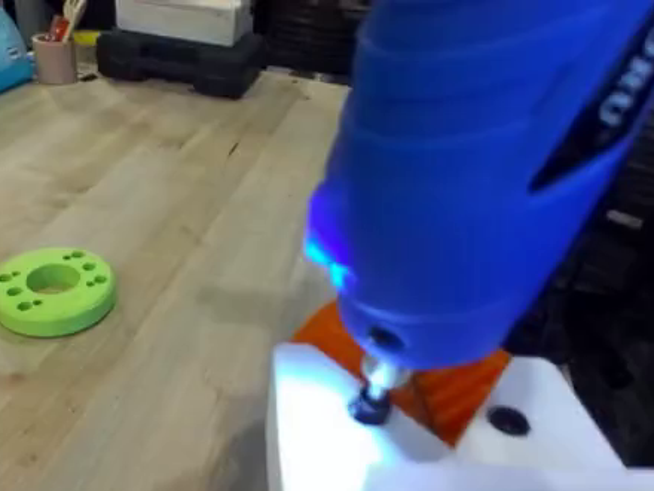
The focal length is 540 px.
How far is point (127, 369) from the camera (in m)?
0.367
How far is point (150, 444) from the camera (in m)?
0.322
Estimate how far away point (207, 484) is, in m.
0.305
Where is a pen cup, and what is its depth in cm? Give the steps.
Location: (55, 61)
Edge pixels: (36, 59), (75, 59)
Size in pixels = 75 - 36 = 39 px
Physical size ~ 5.3 cm
Distance from the camera = focal length * physical size / size in pixels = 540 * 5.3 / 39 = 73.4 cm
